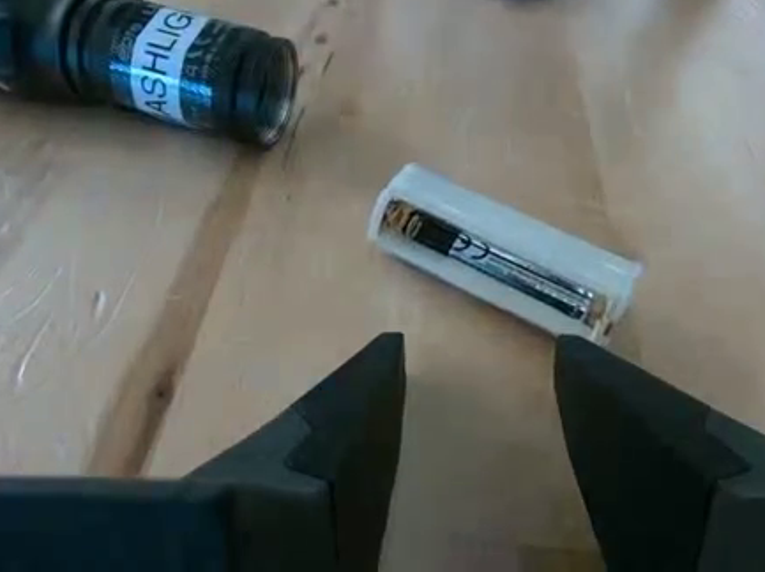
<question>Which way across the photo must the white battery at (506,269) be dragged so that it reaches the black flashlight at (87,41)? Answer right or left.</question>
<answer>left</answer>
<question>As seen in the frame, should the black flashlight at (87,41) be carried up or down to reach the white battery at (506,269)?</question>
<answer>down</answer>
